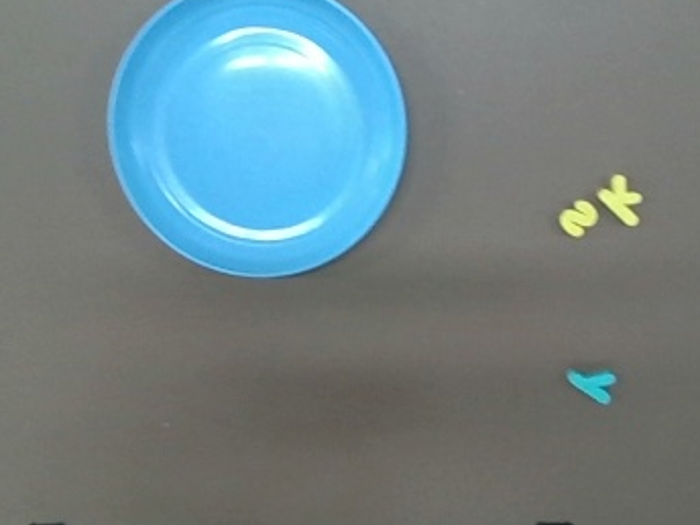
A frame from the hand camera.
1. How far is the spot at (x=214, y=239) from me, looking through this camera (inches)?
Estimated at 21.5 inches.
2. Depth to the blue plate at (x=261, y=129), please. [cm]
Its depth is about 53.9 centimeters.
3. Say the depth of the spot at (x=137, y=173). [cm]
It's 53.4 centimeters away.
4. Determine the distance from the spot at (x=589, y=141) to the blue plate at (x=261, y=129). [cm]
Approximately 22.5 centimeters.
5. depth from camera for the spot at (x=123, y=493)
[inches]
Approximately 23.8 inches.
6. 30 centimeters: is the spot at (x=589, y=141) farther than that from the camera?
Yes.
